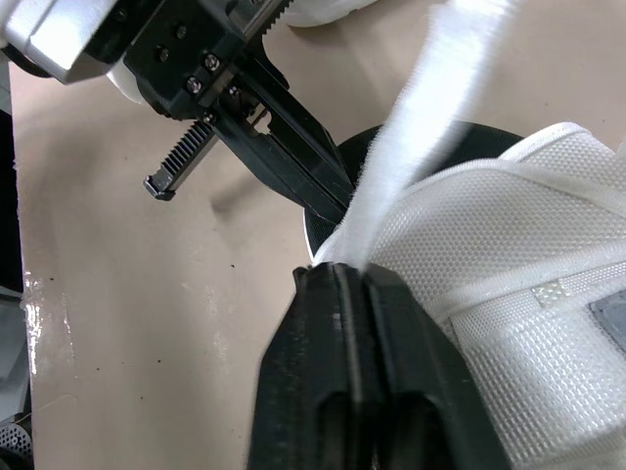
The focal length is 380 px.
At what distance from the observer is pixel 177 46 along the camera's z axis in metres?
0.118

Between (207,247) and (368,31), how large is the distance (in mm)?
141

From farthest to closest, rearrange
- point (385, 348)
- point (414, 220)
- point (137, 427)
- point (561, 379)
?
point (137, 427)
point (414, 220)
point (561, 379)
point (385, 348)

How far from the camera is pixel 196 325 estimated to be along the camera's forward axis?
170 millimetres

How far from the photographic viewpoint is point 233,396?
0.153 metres

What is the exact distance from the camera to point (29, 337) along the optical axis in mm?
198

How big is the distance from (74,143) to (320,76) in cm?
16.9

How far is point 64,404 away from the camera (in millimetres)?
176

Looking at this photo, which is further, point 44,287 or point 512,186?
point 44,287

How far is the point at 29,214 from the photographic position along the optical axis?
0.769ft

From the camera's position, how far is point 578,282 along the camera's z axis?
0.096 metres

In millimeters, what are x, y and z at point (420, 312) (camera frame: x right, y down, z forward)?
(19, 14, 70)

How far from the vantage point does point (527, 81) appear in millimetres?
161

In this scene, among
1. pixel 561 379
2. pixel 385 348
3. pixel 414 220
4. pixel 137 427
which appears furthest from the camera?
pixel 137 427

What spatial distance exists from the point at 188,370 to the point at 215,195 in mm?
85

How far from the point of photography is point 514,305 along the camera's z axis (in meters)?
0.095

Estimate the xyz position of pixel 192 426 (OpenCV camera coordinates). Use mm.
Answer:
(-51, 78, 153)

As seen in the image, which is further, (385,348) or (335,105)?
(335,105)

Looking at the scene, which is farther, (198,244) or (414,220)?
(198,244)

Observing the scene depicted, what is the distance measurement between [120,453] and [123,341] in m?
0.048

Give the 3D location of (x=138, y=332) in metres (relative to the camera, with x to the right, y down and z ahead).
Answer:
(-0.084, 0.046, 0.178)

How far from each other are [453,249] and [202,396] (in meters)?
0.118

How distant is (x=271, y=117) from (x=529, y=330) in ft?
0.360
